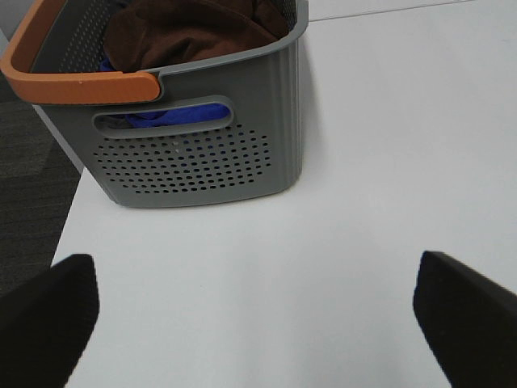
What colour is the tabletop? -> The tabletop is white.
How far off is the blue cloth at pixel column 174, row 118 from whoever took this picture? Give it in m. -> 0.354
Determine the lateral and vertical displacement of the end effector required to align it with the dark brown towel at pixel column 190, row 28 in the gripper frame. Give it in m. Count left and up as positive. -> +0.075, +0.067
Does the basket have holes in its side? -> Yes, it has rows of small holes.
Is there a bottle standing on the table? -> No, there's no bottle.
